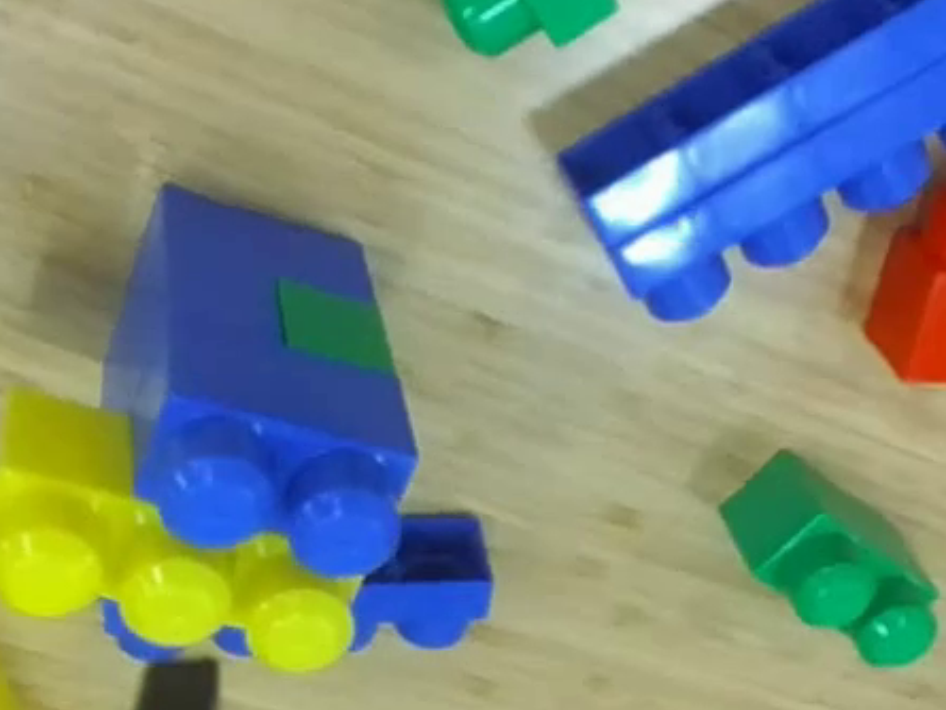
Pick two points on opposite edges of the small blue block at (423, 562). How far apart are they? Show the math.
Physical size ≈ 4.4 cm
Opposite edges: (423, 515), (423, 647)
Size in pixels = 647 - 515 = 132 px
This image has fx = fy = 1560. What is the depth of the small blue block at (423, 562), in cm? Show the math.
Depth = focal length × physical size / size in pixels = 1560 × 4.4 / 132 = 52.0 cm
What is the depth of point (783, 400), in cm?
51.6
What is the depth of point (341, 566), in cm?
36.9
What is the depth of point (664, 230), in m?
0.43
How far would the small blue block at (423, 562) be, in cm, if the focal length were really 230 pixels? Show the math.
Depth = focal length × physical size / size in pixels = 230 × 4.4 / 132 = 7.7 cm
